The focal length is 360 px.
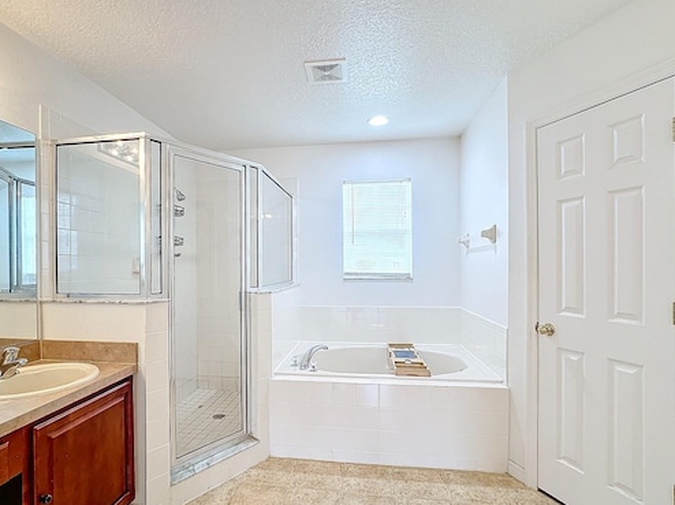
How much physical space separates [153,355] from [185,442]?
641mm

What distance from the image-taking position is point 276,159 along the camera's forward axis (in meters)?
3.61

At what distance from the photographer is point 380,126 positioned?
3.12 meters

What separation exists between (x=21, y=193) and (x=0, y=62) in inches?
24.3

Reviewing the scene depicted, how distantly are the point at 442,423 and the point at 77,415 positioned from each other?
6.60ft

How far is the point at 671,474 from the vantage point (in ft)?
5.27

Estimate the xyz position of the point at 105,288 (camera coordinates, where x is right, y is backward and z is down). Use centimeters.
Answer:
(-131, -191, 21)

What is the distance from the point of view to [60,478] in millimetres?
1275

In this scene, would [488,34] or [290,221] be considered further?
[290,221]

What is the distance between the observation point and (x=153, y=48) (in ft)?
6.11

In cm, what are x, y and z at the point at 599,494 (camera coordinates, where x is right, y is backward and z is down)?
(126, -184, 118)

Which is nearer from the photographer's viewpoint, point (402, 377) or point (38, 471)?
point (38, 471)

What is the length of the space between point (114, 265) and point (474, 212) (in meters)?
2.65

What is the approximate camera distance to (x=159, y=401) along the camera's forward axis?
1.78 metres

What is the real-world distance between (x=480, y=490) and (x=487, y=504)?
12 centimetres

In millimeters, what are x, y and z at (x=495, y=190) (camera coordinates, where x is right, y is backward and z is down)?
(1065, -2604, -421)

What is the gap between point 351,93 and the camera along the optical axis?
8.16ft

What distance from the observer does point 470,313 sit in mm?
3131

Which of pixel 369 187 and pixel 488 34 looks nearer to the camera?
pixel 488 34

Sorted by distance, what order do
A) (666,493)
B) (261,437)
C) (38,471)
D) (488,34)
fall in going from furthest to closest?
(261,437) → (488,34) → (666,493) → (38,471)

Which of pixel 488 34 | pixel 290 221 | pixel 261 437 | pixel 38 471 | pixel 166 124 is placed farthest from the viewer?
pixel 290 221

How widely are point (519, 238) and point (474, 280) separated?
830 mm

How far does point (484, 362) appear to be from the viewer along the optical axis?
274 cm
